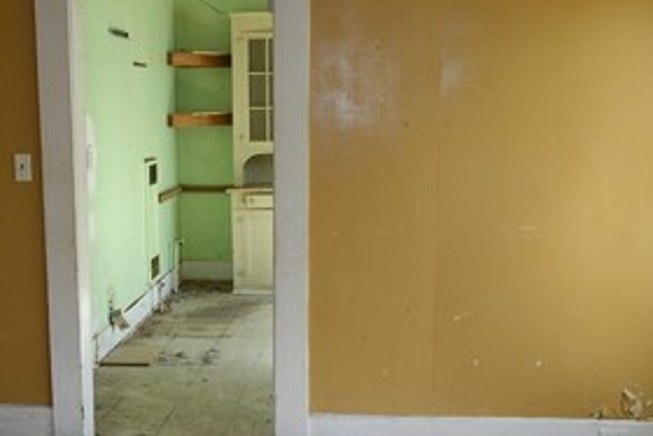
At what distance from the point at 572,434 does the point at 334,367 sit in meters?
1.13

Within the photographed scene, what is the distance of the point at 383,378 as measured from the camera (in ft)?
14.6

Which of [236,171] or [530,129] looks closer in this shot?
[530,129]

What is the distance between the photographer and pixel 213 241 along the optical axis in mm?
8962

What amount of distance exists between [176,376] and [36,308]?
1445 millimetres

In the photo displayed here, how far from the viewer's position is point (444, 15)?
4.29 m

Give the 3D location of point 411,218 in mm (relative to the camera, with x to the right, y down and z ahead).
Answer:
(382, 3, 4381)

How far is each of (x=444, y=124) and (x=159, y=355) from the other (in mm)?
2809

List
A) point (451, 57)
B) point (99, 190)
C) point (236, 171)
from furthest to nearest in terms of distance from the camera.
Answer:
point (236, 171) → point (99, 190) → point (451, 57)

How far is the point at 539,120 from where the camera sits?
4.31m

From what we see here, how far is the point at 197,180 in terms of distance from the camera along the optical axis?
8954mm

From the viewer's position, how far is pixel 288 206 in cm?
436

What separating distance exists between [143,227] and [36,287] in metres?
2.98

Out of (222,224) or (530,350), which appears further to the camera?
(222,224)

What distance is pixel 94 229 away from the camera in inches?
237

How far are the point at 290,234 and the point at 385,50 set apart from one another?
36.2 inches

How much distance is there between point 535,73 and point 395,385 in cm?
153

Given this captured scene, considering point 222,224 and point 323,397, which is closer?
point 323,397

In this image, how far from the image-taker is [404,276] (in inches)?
173

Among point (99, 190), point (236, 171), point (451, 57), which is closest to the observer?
point (451, 57)

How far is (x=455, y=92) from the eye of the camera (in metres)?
4.32

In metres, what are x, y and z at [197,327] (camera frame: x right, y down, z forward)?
(-0.95, 0.81, 7.05)

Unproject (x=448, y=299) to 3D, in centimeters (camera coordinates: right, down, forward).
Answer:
(56, 37, 441)
